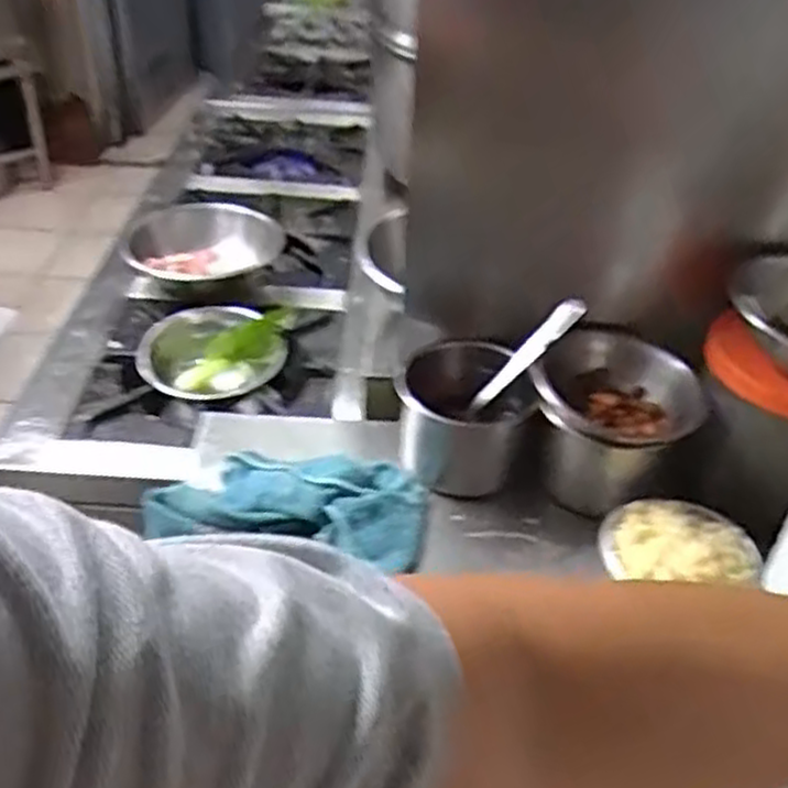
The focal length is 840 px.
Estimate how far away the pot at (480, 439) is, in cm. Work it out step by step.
Opposite edges: (466, 339), (466, 498)
Physical size: about 13.9 cm
Size in pixels = 498 - 339 = 159 px
Distance from the camera = focal length * physical size / size in pixels = 840 * 13.9 / 159 = 73.4 cm
